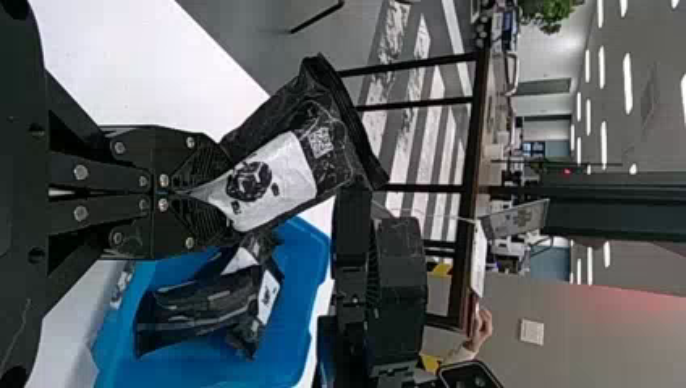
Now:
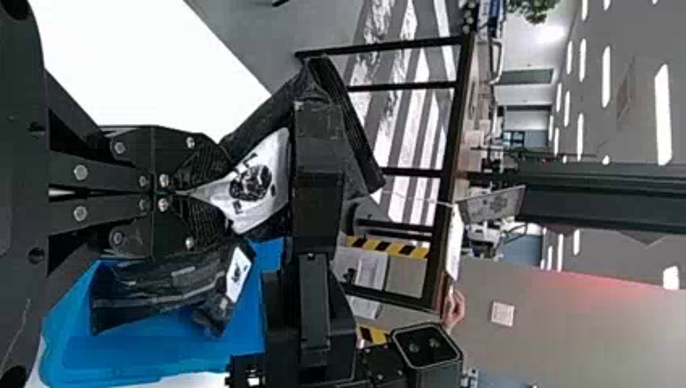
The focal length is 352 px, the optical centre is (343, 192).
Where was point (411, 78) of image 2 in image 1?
[427, 95]
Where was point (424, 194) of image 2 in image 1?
[444, 210]
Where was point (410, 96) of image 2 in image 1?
[426, 112]
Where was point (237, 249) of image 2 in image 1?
[266, 272]
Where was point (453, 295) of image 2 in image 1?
[480, 312]
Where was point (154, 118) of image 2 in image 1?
hidden
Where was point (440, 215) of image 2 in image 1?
[462, 232]
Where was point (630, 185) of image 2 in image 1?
[660, 194]
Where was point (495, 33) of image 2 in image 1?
[510, 45]
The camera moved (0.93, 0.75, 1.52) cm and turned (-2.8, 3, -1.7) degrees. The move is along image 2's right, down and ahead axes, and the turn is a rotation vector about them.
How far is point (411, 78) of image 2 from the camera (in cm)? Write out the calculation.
In image 1: (427, 95)
Lens distortion: small
With the camera's turn undone = (427, 95) rotated by (2.8, -3, 1.7) degrees = (412, 80)
Disparity in y = 80 − 78 = 2 px, too small to triangulate
Estimated depth ≈ 408.6 cm
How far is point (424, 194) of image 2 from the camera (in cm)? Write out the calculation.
In image 1: (444, 210)
Lens distortion: small
With the camera's turn undone = (444, 210) rotated by (2.8, -3, 1.7) degrees = (424, 195)
Disparity in y = 195 − 194 = 1 px, too small to triangulate
Estimated depth ≈ 499.3 cm
